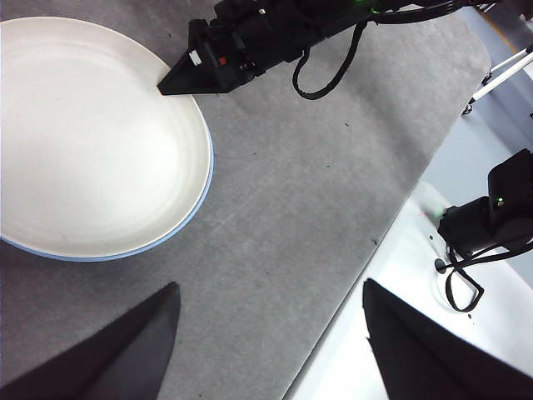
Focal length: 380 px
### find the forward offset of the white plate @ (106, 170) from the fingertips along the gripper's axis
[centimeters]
19.3 centimeters

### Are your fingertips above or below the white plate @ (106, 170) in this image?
below

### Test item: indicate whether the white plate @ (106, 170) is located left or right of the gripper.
left

